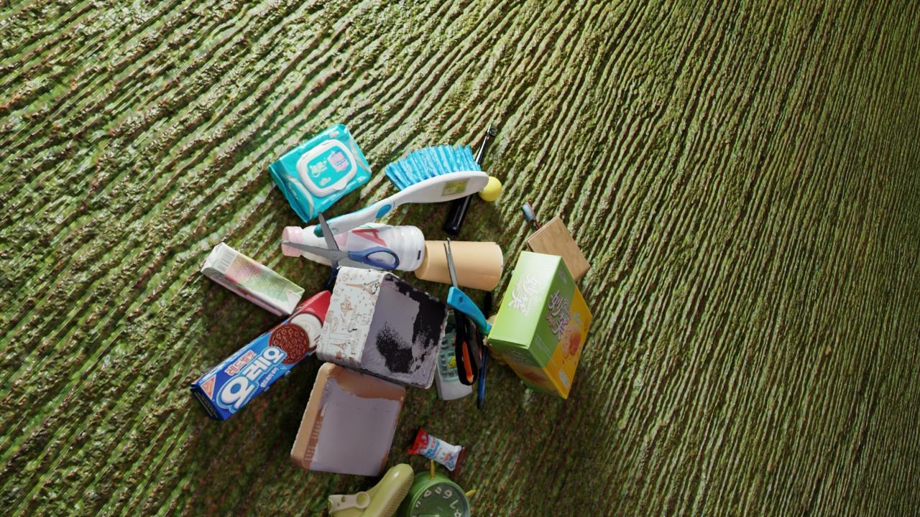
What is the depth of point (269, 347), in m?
0.83
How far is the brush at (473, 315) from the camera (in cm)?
97.7
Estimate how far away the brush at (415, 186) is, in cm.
96.1
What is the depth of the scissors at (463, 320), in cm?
96.8
